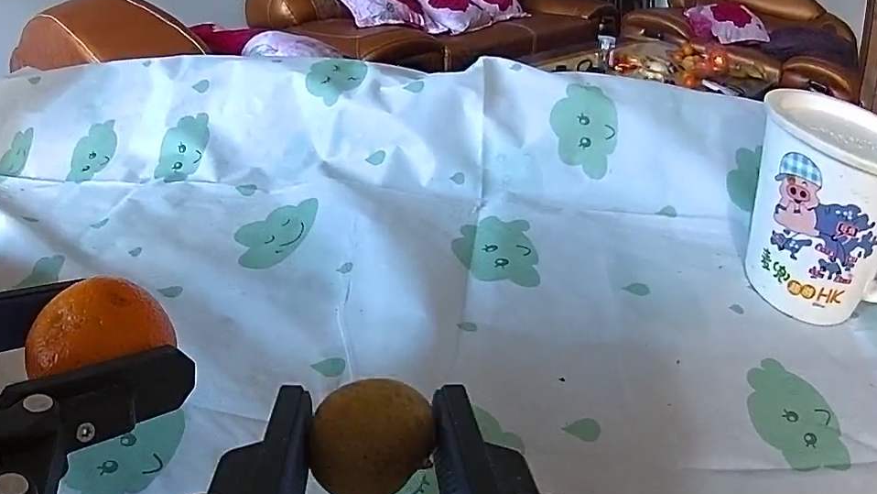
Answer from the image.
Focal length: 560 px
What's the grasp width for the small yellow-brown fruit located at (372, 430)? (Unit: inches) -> About 1.1 inches.
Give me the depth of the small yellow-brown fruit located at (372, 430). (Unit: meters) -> About 0.105 meters.
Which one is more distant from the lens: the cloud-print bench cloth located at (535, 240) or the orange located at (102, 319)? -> The cloud-print bench cloth.
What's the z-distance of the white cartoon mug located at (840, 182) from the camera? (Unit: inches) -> About 7.0 inches.
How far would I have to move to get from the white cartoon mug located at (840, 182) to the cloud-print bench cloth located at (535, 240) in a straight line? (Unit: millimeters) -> About 163 millimeters.
